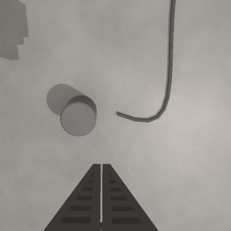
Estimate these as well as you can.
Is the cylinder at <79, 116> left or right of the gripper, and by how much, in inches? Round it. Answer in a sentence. With respect to the gripper tips, the lateral displacement of the cylinder at <79, 116> is 1 in left.
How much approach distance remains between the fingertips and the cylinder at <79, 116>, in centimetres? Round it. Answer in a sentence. The cylinder at <79, 116> lies ahead of the gripper tips, along the gripper axis, by 11 cm.
